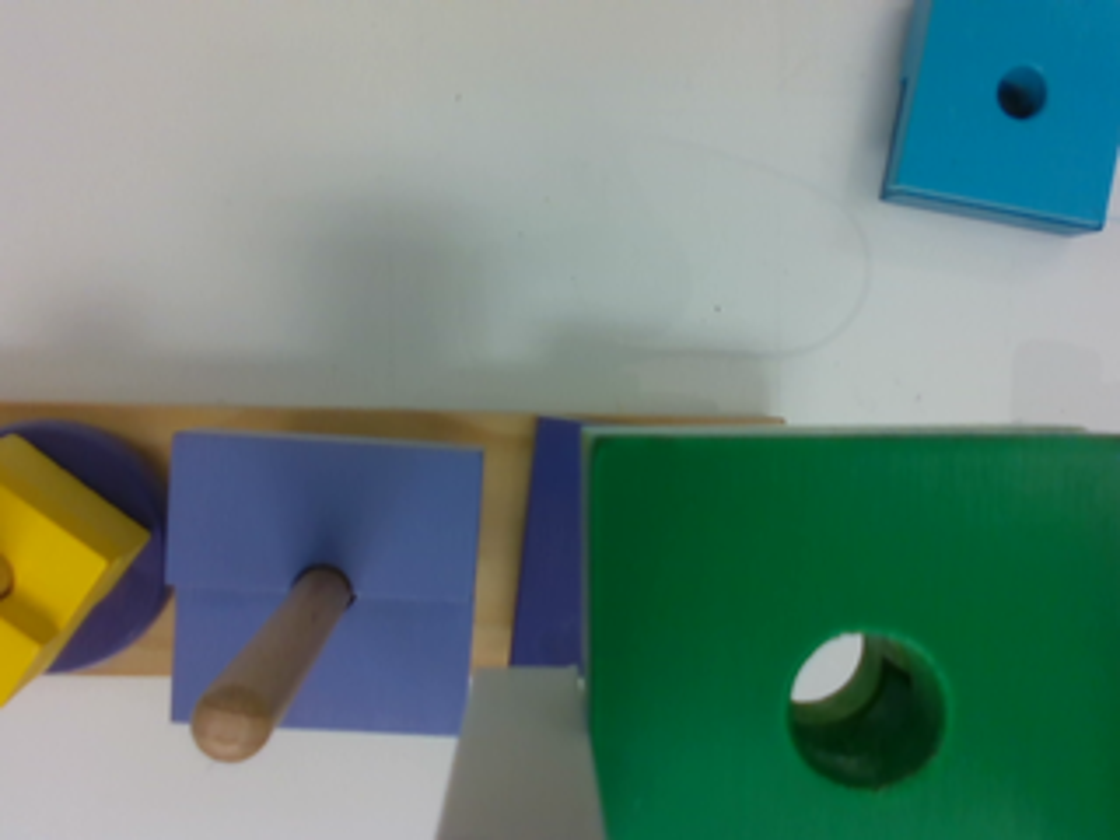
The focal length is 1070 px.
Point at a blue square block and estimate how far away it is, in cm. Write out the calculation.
Location: (267, 505)
Edge pixels: (169, 573), (470, 591)
Size in pixels = √((470 − 169)² + (591 − 573)²) = 302 px
Physical size ≈ 7.6 cm
Depth = focal length × physical size ÷ size in pixels = 1070 × 7.6 ÷ 302 = 26.9 cm
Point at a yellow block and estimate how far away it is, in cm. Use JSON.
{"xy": [68, 544], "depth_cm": 29.2}
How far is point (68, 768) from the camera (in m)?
0.365
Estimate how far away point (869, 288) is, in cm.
37.1
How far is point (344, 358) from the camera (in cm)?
36.2
